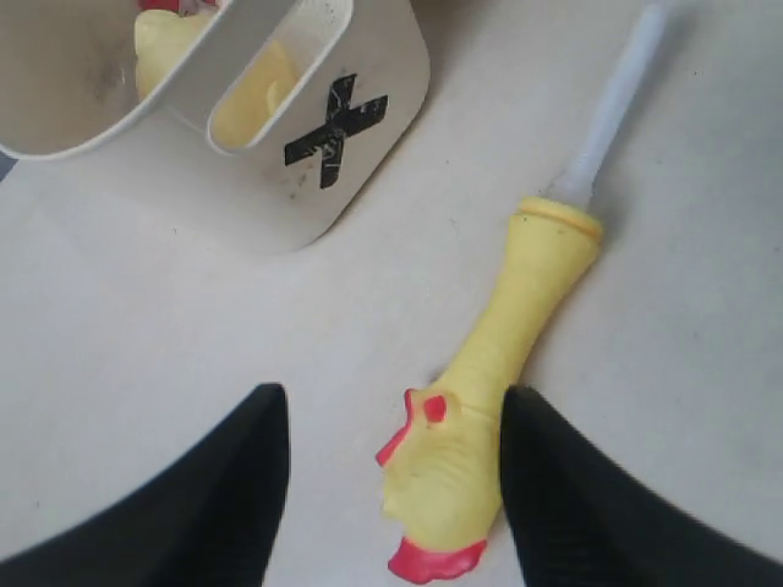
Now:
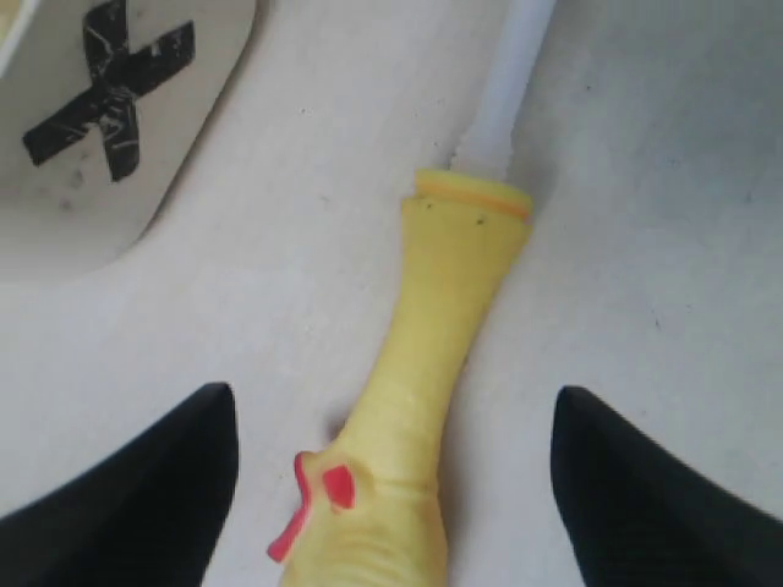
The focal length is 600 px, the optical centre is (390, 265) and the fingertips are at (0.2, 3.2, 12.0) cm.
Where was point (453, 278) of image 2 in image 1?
[536, 270]
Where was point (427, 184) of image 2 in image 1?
[527, 207]
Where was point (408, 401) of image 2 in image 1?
[492, 351]
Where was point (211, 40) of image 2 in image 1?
[395, 109]
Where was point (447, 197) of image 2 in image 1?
[539, 214]
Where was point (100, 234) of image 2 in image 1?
[303, 224]
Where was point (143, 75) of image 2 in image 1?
[353, 123]
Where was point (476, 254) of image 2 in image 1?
[555, 256]
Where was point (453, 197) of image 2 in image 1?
[543, 215]
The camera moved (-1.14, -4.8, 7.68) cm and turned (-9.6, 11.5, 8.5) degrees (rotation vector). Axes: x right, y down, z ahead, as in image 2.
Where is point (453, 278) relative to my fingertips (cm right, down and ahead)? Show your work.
Match in image 1: (536, 270)
Lens distortion: small
With the camera's turn undone = (536, 270) rotated by (9.6, -11.5, -8.5) degrees = (406, 157)
Parallax in y = 157 - 278 = -121 px
Pixels from centre = 157 - 265 = -108 px
Depth = (focal length * move down - pixels from centre * move ahead) / parallax = (600 * (-4.8) - (-108) * 7.68) / (-121) = (-2880 - (-829.44)) / (-121) = -2050.56 / (-121) = 16.9 cm
Right of the camera = (x - centre x) * depth / focal length = (453 - 390) * 16.9 / 600 = 1.8 cm
Down from the camera = (y - centre y) * depth / focal length = (278 - 265) * 16.9 / 600 = 0.4 cm
From the fingertips = (right, down, depth) - fingertips = (1.8, 0.4, 16.9) - (0.2, 3.2, 12.0) = (1.6, -2.8, 4.9) cm
Would closing now pinch that exact spot? no
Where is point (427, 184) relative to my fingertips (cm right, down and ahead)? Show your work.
Match in image 1: (527, 207)
Lens distortion: small
With the camera's turn undone = (527, 207) rotated by (9.6, -11.5, -8.5) degrees = (389, 94)
Parallax in y = 94 - 184 = -90 px
Pixels from centre = 94 - 265 = -171 px
Depth = (focal length * move down - pixels from centre * move ahead) / parallax = (600 * (-4.8) - (-171) * 7.68) / (-90) = (-2880 - (-1313.28)) / (-90) = -1566.72 / (-90) = 17.4 cm
Right of the camera = (x - centre x) * depth / focal length = (427 - 390) * 17.4 / 600 = 1.1 cm
Down from the camera = (y - centre y) * depth / focal length = (184 - 265) * 17.4 / 600 = -2.3 cm
From the fingertips = (right, down, depth) - fingertips = (1.1, -2.3, 17.4) - (0.2, 3.2, 12.0) = (0.9, -5.5, 5.4) cm
Would closing now pinch that exact spot? no
